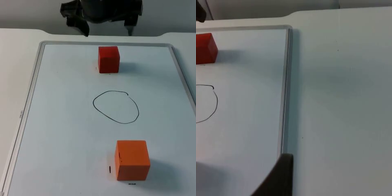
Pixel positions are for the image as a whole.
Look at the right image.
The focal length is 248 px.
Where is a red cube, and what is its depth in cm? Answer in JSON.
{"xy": [201, 48], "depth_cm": 54.9}
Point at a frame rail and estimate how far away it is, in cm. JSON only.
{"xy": [285, 90], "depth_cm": 51.3}
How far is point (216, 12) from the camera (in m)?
0.770
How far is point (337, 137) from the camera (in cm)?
43.8
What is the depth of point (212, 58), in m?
0.571
